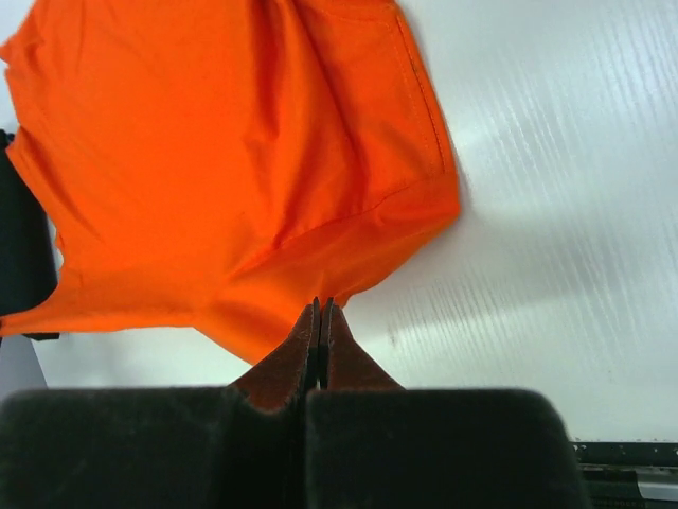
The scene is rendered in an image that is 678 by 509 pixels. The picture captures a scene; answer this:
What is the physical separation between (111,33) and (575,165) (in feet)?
1.45

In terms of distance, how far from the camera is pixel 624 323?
9.26 inches

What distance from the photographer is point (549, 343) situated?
26.0 centimetres

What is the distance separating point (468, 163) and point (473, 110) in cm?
3.2

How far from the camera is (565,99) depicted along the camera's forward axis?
0.23 metres

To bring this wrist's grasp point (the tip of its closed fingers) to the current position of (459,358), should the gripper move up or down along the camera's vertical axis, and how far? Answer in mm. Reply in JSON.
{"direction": "down", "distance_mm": 53}

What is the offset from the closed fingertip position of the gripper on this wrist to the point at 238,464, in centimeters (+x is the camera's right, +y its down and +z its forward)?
(-0.4, 0.1, -10.8)

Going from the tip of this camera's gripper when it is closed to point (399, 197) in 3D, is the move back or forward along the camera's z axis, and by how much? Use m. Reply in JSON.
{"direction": "forward", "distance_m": 0.131}

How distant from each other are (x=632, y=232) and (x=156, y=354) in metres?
0.50

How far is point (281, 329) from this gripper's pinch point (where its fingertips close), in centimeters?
17.7

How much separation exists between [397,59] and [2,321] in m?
0.58

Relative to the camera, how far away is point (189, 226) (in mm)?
410

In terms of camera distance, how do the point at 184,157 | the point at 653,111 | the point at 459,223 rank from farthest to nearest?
the point at 184,157, the point at 459,223, the point at 653,111

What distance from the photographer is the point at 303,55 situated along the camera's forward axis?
0.29m

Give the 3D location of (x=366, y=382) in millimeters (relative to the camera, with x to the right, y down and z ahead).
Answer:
(5, 24, 79)

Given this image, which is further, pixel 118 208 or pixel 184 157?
pixel 118 208

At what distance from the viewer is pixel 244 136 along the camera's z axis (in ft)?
1.12

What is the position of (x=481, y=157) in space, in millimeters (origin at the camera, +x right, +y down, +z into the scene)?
(87, -62, 257)

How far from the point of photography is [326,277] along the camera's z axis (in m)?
0.29

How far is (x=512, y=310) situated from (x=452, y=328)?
0.04 metres

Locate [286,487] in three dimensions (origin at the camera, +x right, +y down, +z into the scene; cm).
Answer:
(-0.8, 3.4, 6.1)

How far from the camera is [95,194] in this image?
0.50 m

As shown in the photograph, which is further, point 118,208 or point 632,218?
point 118,208

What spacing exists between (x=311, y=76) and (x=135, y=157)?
0.25 meters

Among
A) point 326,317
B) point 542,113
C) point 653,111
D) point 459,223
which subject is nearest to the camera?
point 326,317

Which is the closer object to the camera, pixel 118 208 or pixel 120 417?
pixel 120 417

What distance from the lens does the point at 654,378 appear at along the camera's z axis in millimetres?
233
